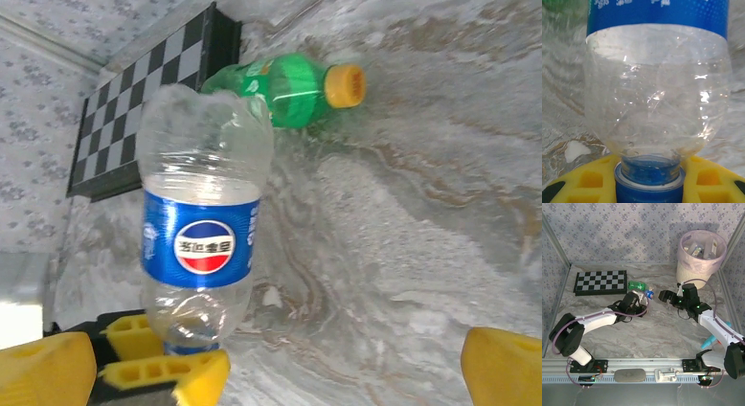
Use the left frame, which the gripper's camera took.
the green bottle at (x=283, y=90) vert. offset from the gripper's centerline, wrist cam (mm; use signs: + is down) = -30
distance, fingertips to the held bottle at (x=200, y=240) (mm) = 84
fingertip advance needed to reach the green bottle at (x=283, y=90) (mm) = 232
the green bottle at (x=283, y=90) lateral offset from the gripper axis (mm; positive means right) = +7
